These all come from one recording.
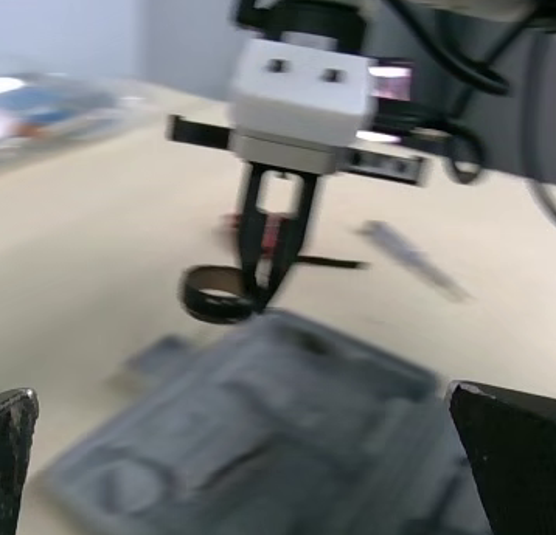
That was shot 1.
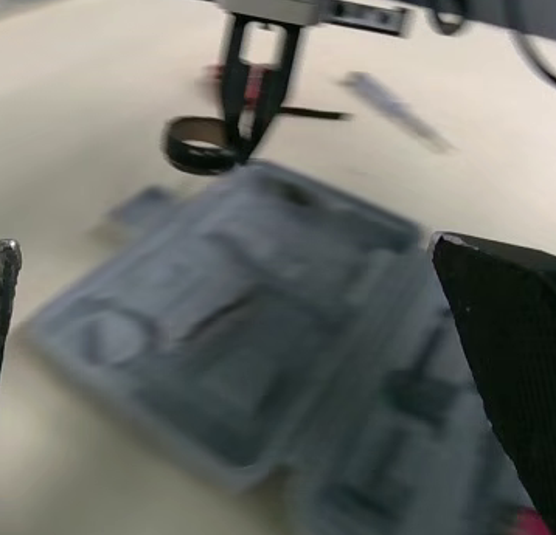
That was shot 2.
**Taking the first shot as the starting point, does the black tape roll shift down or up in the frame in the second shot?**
up

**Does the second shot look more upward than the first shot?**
no

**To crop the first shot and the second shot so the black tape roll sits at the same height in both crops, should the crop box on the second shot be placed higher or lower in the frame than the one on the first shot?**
higher

